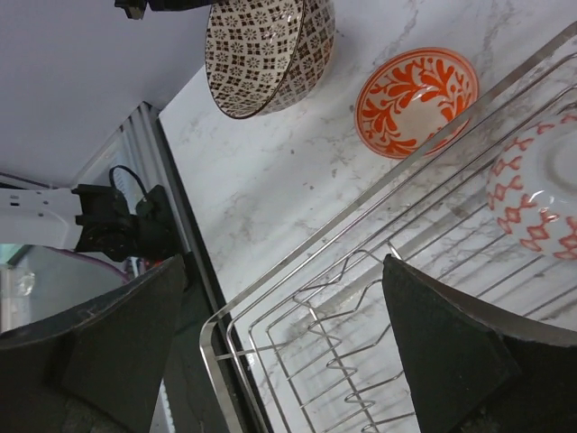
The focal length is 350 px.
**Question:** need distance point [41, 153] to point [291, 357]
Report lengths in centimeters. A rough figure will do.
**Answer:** 65 cm

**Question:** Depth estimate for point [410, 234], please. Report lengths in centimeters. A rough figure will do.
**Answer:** 36 cm

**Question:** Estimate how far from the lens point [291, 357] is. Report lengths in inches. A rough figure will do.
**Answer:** 16 in

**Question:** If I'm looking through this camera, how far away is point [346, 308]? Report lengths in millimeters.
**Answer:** 383 mm

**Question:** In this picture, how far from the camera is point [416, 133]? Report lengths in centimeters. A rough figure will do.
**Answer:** 37 cm

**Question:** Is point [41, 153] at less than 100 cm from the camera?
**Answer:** yes

